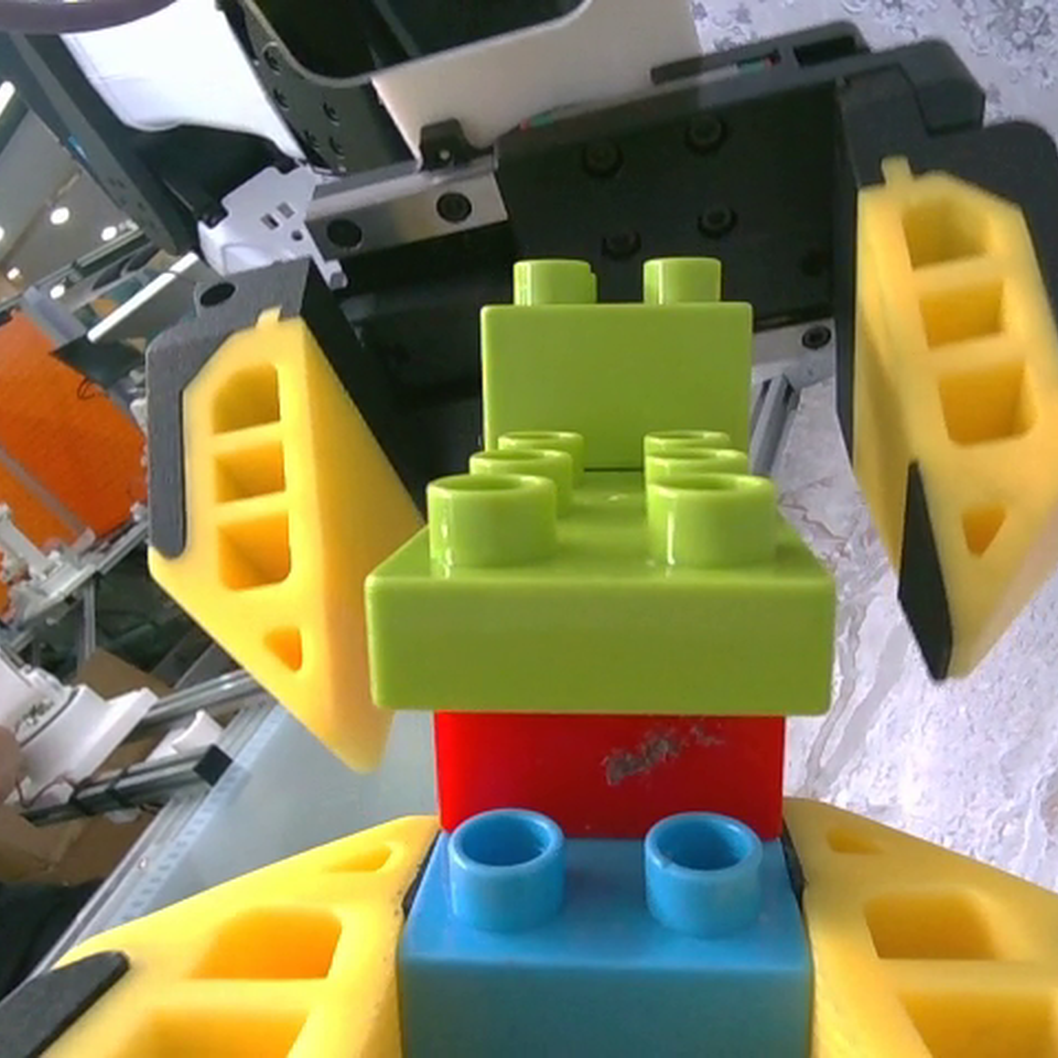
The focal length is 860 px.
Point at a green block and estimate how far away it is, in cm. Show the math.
Pixel: (600, 373)
Edges: (484, 366), (751, 362)
Apparent span = √((751 − 484)² + (366 − 362)²) = 267 px
Real span ≈ 3.1 cm
Distance = focal length × real span ÷ apparent span = 860 × 3.1 ÷ 267 = 10.0 cm
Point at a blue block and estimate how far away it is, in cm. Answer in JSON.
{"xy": [585, 979], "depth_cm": 6.0}
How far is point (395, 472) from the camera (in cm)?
15.3
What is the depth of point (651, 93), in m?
0.13
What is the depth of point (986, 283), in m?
0.11
